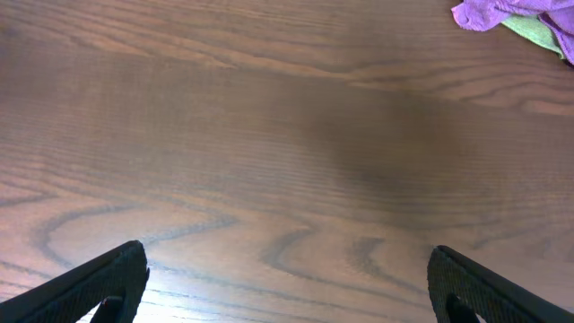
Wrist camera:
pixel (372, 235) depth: 0.31 meters
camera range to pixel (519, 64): 0.38 meters
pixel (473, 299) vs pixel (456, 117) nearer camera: pixel (473, 299)
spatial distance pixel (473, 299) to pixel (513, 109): 0.39 meters
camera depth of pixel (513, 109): 0.36 meters
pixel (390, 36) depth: 0.38 meters
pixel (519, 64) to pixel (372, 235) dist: 0.31 meters
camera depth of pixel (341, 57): 0.37 meters
